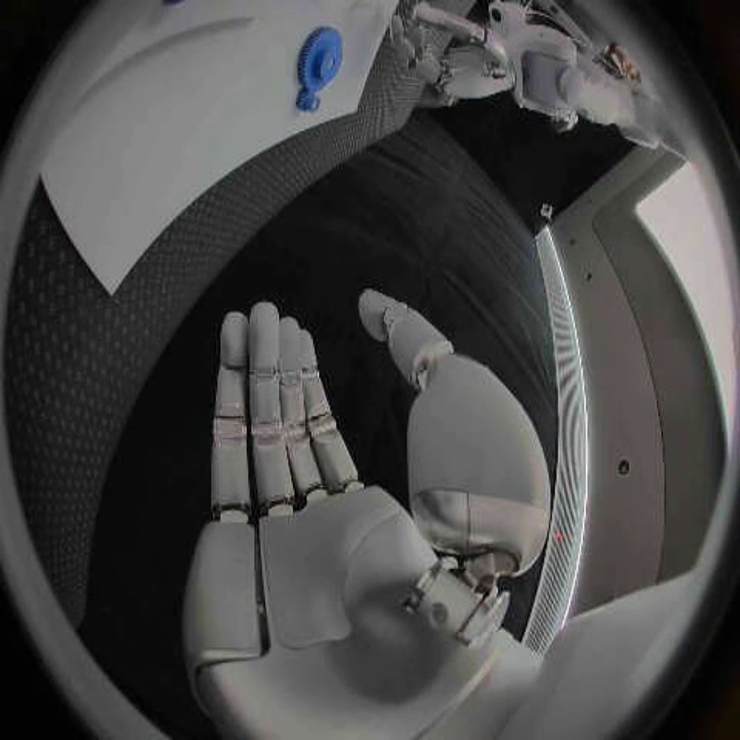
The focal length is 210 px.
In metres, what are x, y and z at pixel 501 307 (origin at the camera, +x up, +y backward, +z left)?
(0.329, -1.185, -0.927)

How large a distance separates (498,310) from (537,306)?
35.09 inches

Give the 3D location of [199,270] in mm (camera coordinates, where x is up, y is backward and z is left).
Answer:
(86, -174, 181)

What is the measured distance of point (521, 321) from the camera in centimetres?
129.0

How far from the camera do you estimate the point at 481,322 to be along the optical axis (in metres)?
1.04

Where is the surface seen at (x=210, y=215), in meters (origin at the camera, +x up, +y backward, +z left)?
(0.121, -0.147, 0.151)

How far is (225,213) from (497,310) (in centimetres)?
141.4

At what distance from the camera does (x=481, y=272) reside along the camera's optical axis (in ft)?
3.84

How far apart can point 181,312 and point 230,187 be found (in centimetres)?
12.1

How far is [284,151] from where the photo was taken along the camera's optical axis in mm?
188

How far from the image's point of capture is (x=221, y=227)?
17.1 centimetres

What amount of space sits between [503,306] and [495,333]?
0.904 ft

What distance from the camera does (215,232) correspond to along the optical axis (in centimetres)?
16.6

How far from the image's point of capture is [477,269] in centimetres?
115.7

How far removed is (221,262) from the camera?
0.668 feet

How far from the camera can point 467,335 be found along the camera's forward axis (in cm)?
95.7
